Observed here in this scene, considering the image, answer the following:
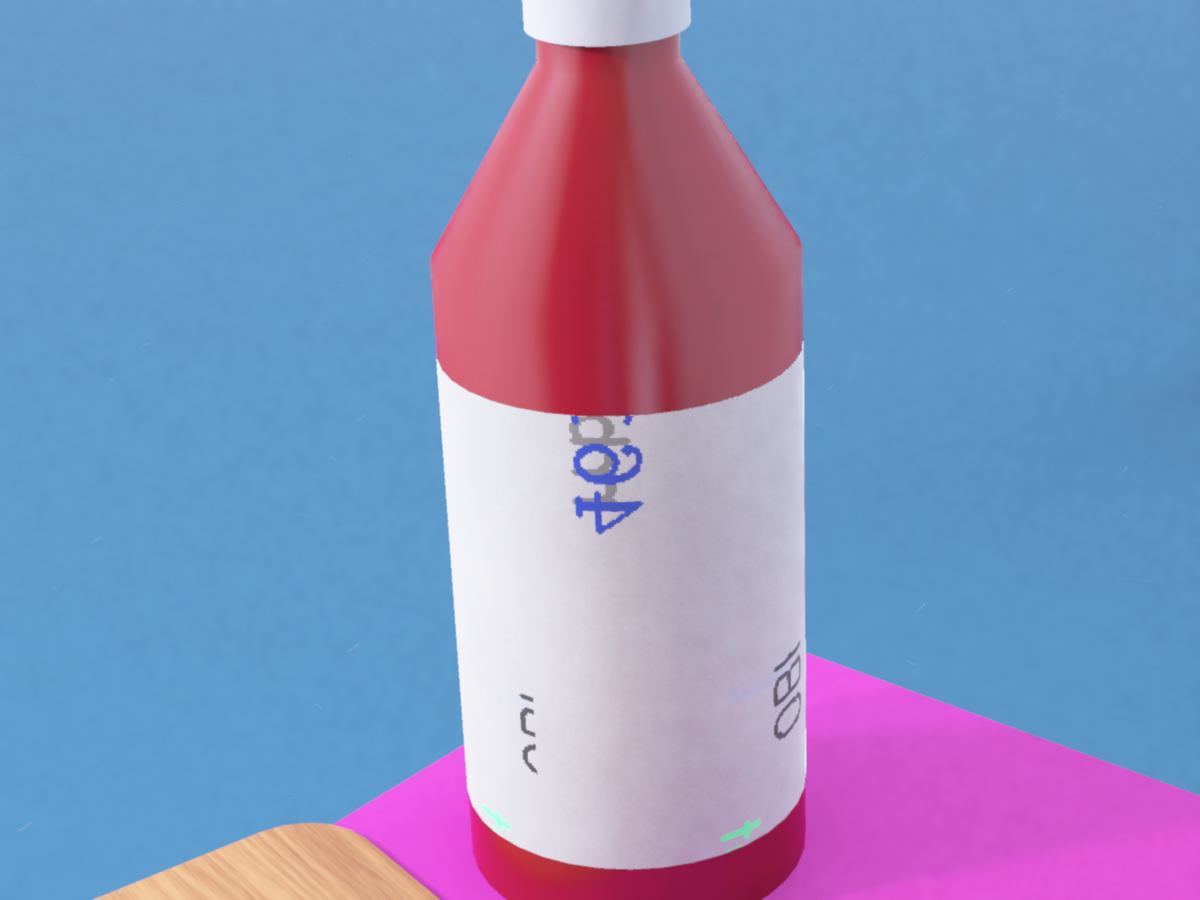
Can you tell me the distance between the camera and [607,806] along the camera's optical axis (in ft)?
1.55

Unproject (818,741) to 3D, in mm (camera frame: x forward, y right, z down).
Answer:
(546, 48, 65)

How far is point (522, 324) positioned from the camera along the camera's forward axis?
0.43 metres

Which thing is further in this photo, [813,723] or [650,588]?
[813,723]

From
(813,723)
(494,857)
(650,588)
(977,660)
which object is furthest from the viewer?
(977,660)

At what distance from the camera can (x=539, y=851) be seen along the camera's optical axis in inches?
18.99

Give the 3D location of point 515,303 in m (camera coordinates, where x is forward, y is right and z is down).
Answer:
(0.435, -0.015, -0.026)

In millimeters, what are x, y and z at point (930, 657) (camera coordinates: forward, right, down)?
(1993, 267, 168)

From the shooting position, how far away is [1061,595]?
208.0 cm

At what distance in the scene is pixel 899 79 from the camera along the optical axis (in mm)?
3496

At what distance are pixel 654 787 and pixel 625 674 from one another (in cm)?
2.5

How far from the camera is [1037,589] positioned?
2.09 meters

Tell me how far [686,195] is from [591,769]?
11.2cm

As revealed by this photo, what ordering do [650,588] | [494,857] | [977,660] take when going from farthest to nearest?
[977,660], [494,857], [650,588]

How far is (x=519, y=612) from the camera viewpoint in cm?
46.1

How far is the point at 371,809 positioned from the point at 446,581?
162.3 centimetres

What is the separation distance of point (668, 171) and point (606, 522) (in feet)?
0.21

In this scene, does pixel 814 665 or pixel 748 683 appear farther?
pixel 814 665

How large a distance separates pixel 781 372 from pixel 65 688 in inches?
64.31

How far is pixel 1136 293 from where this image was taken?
8.879 ft

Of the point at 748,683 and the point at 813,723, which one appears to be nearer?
the point at 748,683

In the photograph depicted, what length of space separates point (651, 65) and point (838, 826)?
17.1 centimetres

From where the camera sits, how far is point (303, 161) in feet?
10.69
